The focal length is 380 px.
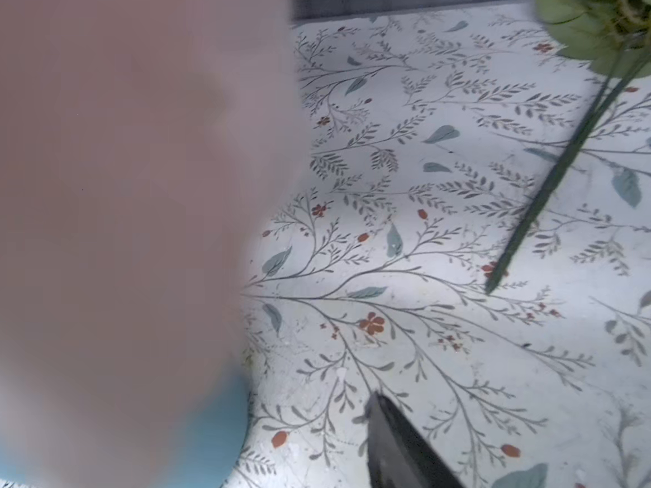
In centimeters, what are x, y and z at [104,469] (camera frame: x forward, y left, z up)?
(8.6, 5.2, -5.0)

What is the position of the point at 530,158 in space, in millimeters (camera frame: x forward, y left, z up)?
(334, -160, 67)

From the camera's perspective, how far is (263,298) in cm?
30.3

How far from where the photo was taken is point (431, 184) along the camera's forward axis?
0.335 meters

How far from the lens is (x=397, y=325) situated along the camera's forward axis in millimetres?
278

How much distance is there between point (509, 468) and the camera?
232 millimetres

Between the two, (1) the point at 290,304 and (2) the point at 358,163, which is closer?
(1) the point at 290,304

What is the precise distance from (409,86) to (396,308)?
0.771 feet

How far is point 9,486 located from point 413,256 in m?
0.336

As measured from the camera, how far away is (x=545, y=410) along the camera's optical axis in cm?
24.3

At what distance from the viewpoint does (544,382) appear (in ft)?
0.821

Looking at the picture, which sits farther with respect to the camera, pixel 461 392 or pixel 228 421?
pixel 461 392

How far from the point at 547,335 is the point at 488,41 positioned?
0.301m

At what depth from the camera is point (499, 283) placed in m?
0.283

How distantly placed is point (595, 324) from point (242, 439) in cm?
22.3

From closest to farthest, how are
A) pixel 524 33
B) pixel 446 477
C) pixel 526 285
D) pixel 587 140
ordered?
pixel 446 477, pixel 526 285, pixel 587 140, pixel 524 33

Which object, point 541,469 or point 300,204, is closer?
point 541,469

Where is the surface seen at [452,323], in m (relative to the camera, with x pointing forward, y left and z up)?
(0.274, -0.079, -0.047)

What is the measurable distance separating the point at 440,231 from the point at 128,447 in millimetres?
272

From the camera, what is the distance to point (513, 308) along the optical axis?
0.274 metres

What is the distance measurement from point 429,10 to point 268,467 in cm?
48.9

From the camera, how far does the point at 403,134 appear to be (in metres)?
0.370

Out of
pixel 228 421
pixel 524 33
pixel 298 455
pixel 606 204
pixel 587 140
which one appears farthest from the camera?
pixel 524 33
